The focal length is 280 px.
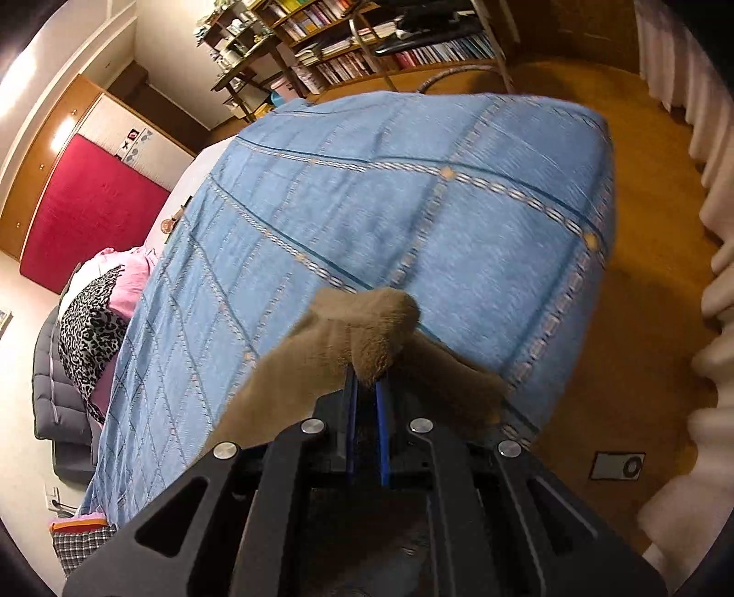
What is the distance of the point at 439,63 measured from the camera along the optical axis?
4.295 ft

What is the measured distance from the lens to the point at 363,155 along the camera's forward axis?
32.4 cm

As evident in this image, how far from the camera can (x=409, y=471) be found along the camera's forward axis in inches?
2.47

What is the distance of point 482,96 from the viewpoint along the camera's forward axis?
0.23 meters

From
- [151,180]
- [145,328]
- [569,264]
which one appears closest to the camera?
[569,264]

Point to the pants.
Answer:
[367,331]

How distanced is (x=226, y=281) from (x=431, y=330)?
355 millimetres

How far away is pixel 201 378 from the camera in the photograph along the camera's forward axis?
379mm

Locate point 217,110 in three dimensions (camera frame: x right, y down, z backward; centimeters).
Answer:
(-247.4, -321.5, -347.6)

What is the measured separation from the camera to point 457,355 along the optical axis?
18.3 cm

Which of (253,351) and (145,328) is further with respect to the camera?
(145,328)

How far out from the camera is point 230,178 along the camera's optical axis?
0.57 meters

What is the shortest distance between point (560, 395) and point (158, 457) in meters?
0.66

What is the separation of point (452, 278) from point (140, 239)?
12.064ft

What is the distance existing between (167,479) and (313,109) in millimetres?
847

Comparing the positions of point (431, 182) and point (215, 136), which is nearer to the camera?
point (431, 182)

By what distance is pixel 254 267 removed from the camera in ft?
1.26

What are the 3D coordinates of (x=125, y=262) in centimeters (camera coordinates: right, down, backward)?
(-153.1, -25.0, -132.3)
